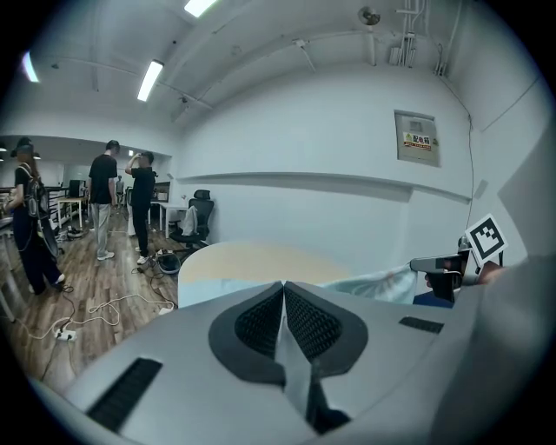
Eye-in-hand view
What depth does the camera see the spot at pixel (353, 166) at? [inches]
I'd estimate 41.9 in.

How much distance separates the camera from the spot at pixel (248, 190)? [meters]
It's about 1.865 m away.

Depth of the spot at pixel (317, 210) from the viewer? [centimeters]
Close to 140.7 cm.

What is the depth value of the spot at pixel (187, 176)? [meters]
I'd say 2.562 m.

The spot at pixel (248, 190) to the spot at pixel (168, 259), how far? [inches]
~62.8 in

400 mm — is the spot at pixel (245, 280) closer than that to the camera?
Nope.

